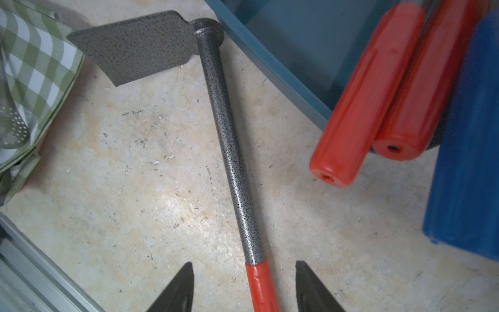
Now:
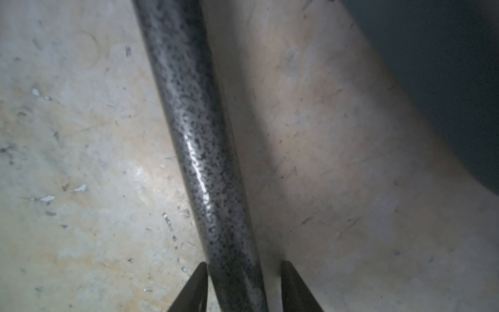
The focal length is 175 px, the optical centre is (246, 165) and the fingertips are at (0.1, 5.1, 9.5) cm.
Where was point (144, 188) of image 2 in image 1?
[199, 155]
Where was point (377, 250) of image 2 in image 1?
[305, 179]
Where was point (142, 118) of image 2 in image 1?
[201, 125]
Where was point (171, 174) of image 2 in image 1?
[211, 147]
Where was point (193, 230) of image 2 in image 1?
[220, 173]
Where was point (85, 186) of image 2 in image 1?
[173, 155]
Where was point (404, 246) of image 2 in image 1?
[317, 176]
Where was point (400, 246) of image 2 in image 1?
[315, 176]
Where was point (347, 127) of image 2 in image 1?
[283, 123]
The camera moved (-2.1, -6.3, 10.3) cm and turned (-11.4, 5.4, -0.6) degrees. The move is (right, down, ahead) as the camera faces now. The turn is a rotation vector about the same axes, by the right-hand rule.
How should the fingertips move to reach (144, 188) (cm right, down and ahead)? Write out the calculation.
Same point in image 1: (199, 155)
Lens distortion: small
Without the rotation = (199, 155) rotated by (11.4, -5.4, 0.6) degrees = (179, 118)
Parallax in y = 118 - 188 = -70 px
Pixels from centre = 118 - 165 = -47 px
Depth = (focal length * move down - pixels from centre * move ahead) / parallax = (175 * (-6.3) - (-47) * 10.3) / (-70) = (-1102.5 - (-484.1)) / (-70) = -618.4 / (-70) = 8.8 cm
Right of the camera = (x - centre x) * depth / focal length = (144 - 246) * 8.8 / 175 = -5.1 cm
Down from the camera = (y - centre y) * depth / focal length = (188 - 165) * 8.8 / 175 = 1.2 cm
From the fingertips = (right, down, depth) - fingertips = (-5.1, 1.2, 8.8) - (0.1, 5.1, 9.5) = (-5.2, -3.9, -0.7) cm
Between the fingers? no
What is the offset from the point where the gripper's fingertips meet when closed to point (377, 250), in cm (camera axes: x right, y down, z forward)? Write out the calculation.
Same point in image 1: (305, 179)
Lens distortion: small
Without the rotation = (305, 179) rotated by (11.4, -5.4, 0.6) degrees = (287, 145)
Parallax in y = 145 - 250 = -105 px
Pixels from centre = 145 - 165 = -20 px
Depth = (focal length * move down - pixels from centre * move ahead) / parallax = (175 * (-6.3) - (-20) * 10.3) / (-105) = (-1102.5 - (-206)) / (-105) = -896.5 / (-105) = 8.5 cm
Right of the camera ≈ 6.4 cm
Down from the camera ≈ 3.8 cm
From the fingertips = (right, down, depth) - fingertips = (6.4, 3.8, 8.5) - (0.1, 5.1, 9.5) = (6.3, -1.3, -1.0) cm
Between the fingers? no
